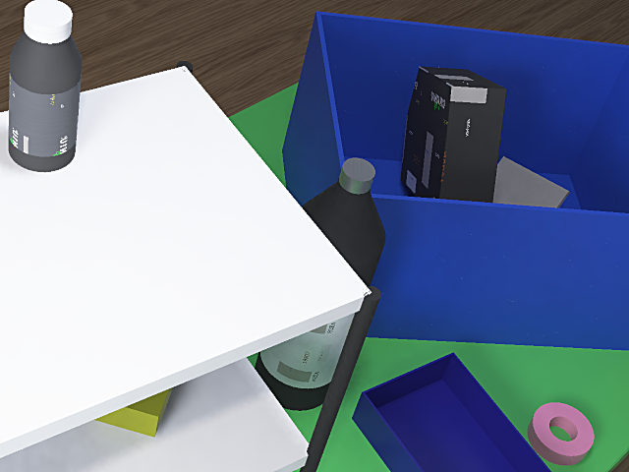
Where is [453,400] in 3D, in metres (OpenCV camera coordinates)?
(0.152, 0.180, 1.288)

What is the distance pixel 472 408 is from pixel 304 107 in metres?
0.401

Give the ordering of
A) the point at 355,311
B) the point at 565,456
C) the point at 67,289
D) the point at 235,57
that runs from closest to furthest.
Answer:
1. the point at 67,289
2. the point at 355,311
3. the point at 565,456
4. the point at 235,57

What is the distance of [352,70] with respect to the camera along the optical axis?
1.423m

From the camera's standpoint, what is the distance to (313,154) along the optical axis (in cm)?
132.2

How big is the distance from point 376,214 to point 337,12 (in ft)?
5.848

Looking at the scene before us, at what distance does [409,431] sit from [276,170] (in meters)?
0.404

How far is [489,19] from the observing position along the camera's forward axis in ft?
9.525

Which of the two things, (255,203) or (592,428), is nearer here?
(255,203)

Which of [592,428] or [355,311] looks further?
[592,428]

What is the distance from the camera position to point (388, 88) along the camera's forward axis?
1449 mm

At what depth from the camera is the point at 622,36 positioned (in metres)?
2.968

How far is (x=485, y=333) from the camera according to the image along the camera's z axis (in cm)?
134.5

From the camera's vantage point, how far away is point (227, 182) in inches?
33.73

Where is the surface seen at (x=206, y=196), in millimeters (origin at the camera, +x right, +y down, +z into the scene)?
(-77, -28, 843)

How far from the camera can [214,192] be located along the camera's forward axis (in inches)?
33.36

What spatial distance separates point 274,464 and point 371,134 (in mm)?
655
